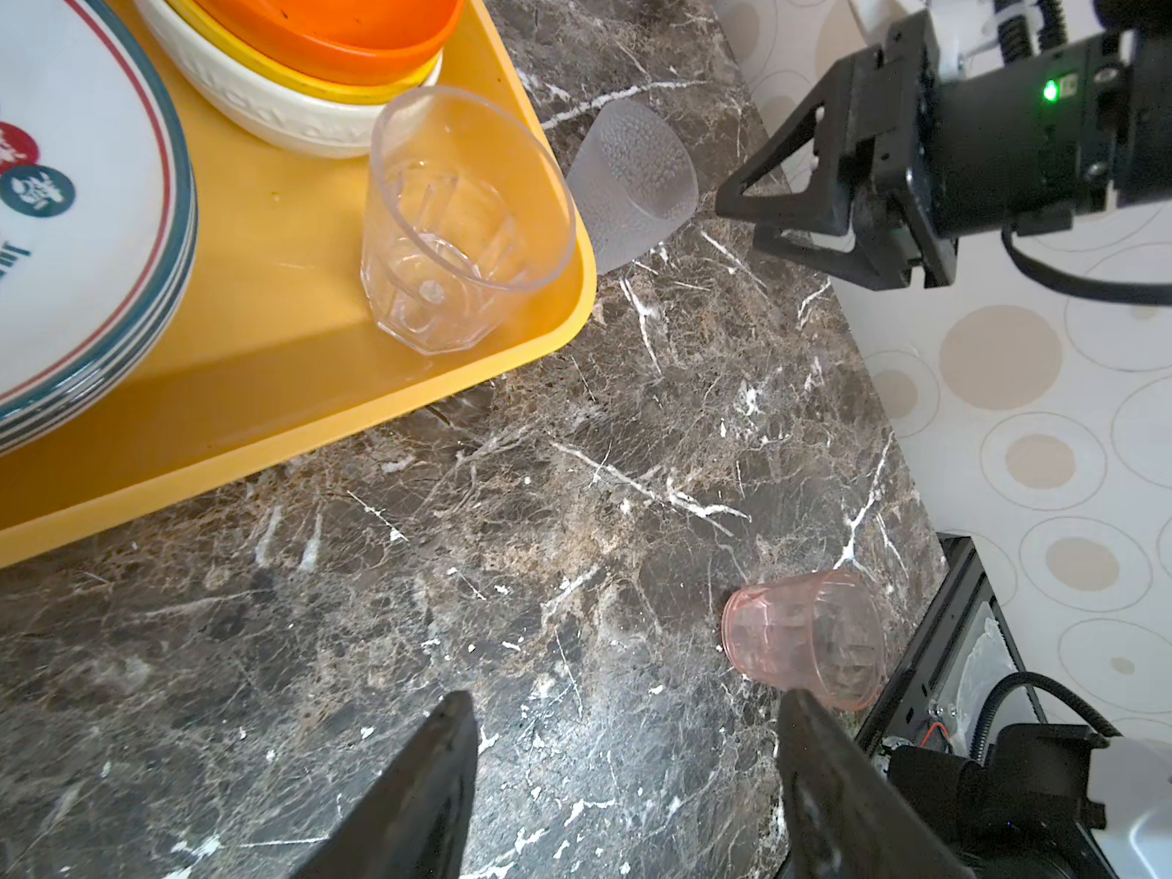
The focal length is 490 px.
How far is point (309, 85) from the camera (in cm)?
18.7
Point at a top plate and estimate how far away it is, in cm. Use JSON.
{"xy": [59, 160], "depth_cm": 17.0}
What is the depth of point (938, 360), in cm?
55.5
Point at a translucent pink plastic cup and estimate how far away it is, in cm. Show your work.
Location: (802, 627)
Opposite edges: (729, 659), (883, 634)
Size in the image = √((883 - 729)² + (659 - 634)²) = 156 px
Physical size ≈ 9.5 cm
Distance = focal length × physical size / size in the image = 490 × 9.5 / 156 = 29.8 cm
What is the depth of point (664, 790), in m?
0.29
